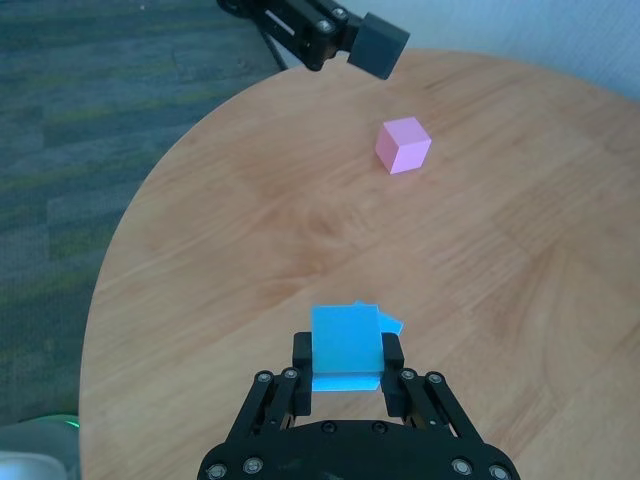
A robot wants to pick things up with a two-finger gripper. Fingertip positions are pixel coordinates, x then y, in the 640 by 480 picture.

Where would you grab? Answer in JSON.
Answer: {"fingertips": [[355, 151], [437, 148]]}

